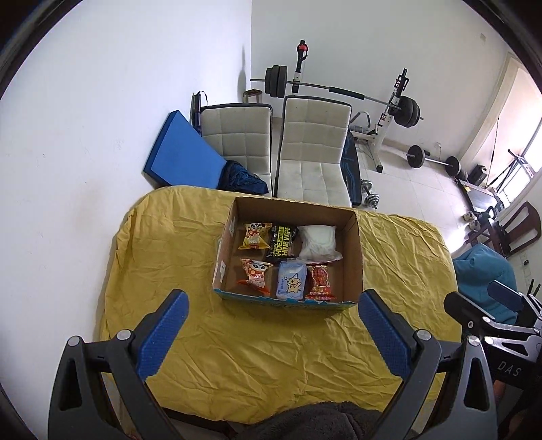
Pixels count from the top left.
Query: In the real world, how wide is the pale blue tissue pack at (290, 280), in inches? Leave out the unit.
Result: 2.7
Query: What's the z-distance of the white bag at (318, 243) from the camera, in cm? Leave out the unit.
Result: 52.0
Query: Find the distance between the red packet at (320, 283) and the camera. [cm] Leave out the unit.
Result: 49.5
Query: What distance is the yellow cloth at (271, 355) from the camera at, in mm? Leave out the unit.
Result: 428
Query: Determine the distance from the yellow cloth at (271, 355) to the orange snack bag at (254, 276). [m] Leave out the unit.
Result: 0.202
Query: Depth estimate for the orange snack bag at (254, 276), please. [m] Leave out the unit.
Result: 0.473
